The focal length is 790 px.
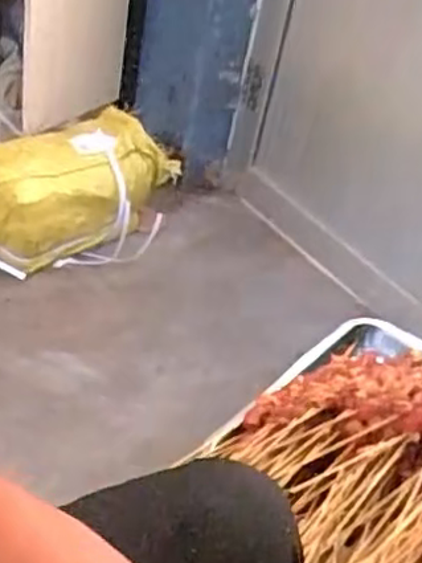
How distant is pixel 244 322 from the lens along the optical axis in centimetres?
136.4

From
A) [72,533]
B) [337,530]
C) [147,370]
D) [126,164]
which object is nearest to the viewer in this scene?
[72,533]

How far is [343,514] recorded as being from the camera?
64.0 centimetres

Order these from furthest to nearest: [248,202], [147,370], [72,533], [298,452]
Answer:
[248,202]
[147,370]
[298,452]
[72,533]

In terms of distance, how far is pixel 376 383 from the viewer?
734 mm

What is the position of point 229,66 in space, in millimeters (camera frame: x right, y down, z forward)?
(28, -395, 1555)

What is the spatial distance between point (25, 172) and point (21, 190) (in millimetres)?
37

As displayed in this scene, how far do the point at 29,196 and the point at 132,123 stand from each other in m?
0.24

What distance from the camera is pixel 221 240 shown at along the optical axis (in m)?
1.52

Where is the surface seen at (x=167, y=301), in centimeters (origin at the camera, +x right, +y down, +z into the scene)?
(-7.7, 3.5, 137.0)

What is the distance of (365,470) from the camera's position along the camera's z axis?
0.66 m

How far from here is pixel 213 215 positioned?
5.166ft

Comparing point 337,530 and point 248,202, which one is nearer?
point 337,530

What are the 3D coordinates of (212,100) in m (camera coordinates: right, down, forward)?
(-0.003, -0.360, 1.664)

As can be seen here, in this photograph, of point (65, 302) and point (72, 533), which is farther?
point (65, 302)

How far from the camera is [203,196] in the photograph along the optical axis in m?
1.61

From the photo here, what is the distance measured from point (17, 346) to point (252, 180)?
59.5cm

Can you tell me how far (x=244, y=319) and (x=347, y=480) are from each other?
0.72 meters

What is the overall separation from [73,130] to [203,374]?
18.65 inches

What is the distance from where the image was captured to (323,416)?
0.72m

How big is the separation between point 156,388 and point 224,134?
2.368ft

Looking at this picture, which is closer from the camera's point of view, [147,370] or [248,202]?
[147,370]

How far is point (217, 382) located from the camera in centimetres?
127.3
